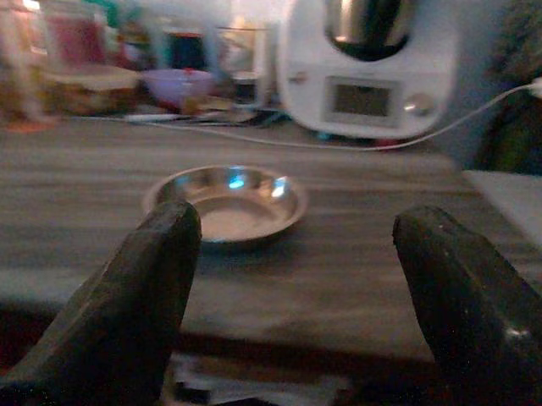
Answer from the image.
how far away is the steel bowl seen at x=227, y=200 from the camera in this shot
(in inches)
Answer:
13.4in.
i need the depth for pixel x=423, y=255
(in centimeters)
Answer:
8.4cm.
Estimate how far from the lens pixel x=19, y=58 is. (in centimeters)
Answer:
48.6cm.
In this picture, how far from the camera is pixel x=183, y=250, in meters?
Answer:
0.087m.
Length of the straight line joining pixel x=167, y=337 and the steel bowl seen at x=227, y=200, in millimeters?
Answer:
267mm.
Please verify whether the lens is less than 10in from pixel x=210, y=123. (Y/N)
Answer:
N.
